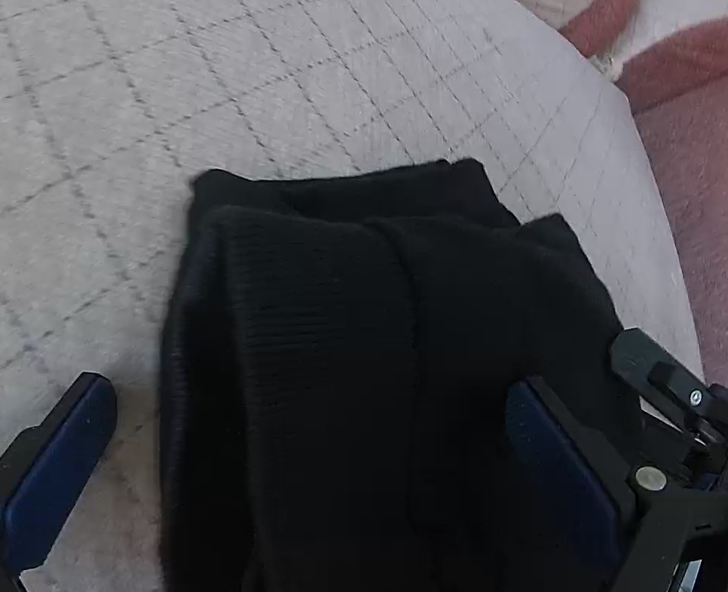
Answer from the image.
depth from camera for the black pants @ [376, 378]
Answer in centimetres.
9.8 cm
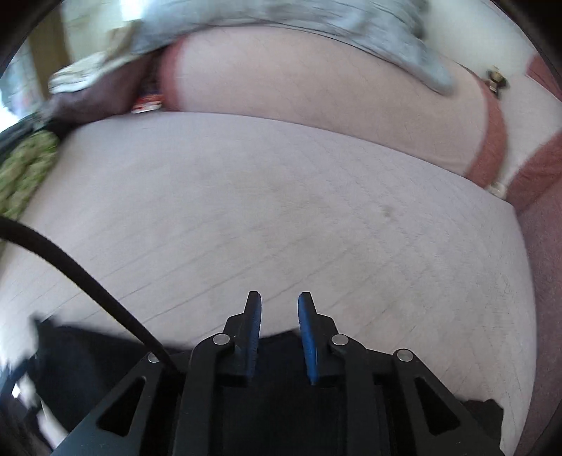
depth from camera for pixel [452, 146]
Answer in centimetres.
30.0 cm
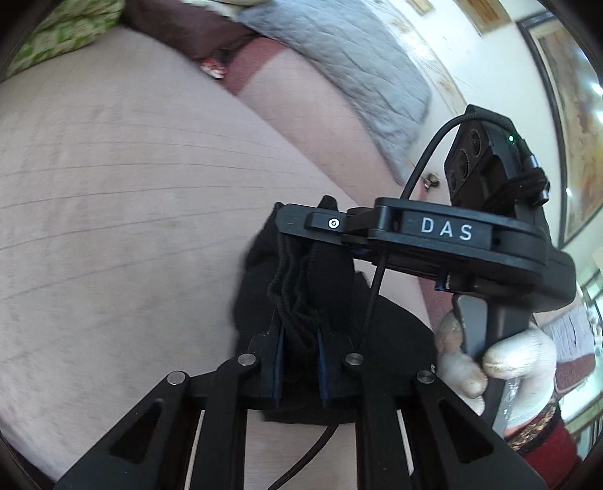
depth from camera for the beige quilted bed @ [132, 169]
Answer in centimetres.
17.9 cm
